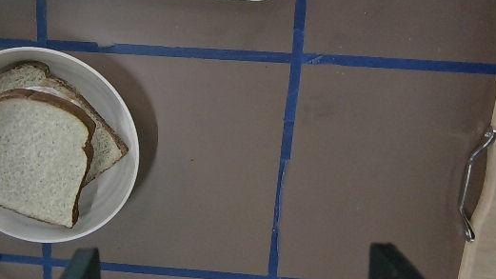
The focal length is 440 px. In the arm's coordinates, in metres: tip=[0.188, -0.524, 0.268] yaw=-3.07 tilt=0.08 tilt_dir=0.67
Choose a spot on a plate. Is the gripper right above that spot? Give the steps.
Plate: pixel (105, 195)
Where the gripper would land: (230, 110)
Offset right in the picture ≈ -0.129 m
Offset up in the picture ≈ -0.087 m
Picture right, in the arm's axes = (cos(yaw), sin(yaw)) = (cos(-3.07), sin(-3.07)) = (-0.997, -0.072)
Picture up, in the arm's axes = (-sin(yaw), cos(yaw)) = (0.072, -0.997)
Move = offset right × picture right + offset up × picture up = -0.129 × (-0.997, -0.072) + (-0.087) × (0.072, -0.997) = (0.122, 0.096) m
Target = tip + move = (0.188, -0.524) + (0.122, 0.096) = (0.310, -0.428) m
Length of the move = √(0.122² + 0.096²) = 0.155 m
Lined up (within 0.02 m)? 0.155 ≥ 0.02, so no
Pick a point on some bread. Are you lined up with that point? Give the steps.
Bread: pixel (35, 149)
Where the gripper would land: (230, 110)
Offset right in the picture ≈ -0.183 m
Offset up in the picture ≈ -0.028 m
Picture right, in the arm's axes = (cos(yaw), sin(yaw)) = (cos(-3.07), sin(-3.07)) = (-0.997, -0.072)
Picture up, in the arm's axes = (-sin(yaw), cos(yaw)) = (0.072, -0.997)
Move = offset right × picture right + offset up × picture up = -0.183 × (-0.997, -0.072) + (-0.028) × (0.072, -0.997) = (0.180, 0.041) m
Target = tip + move = (0.188, -0.524) + (0.180, 0.041) = (0.368, -0.483) m
Length of the move = √(0.180² + 0.041²) = 0.185 m
Lined up (within 0.02 m)? 0.185 ≥ 0.02, so no
